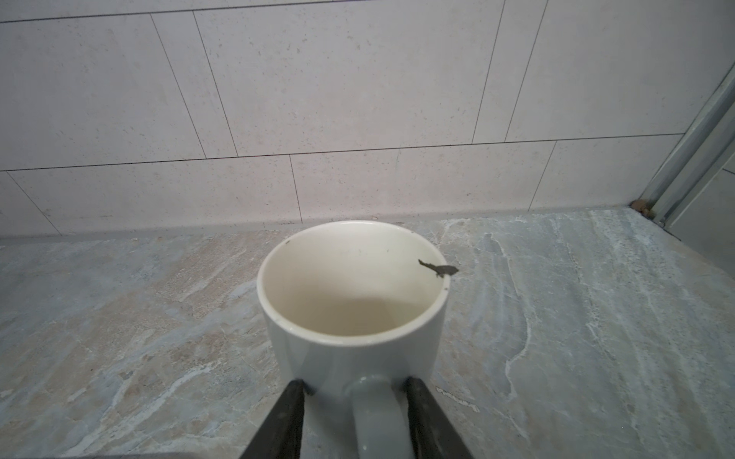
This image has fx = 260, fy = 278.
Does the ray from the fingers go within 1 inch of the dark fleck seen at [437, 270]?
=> no
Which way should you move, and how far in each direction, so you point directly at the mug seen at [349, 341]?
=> left: 0 inches, up: 1 inch
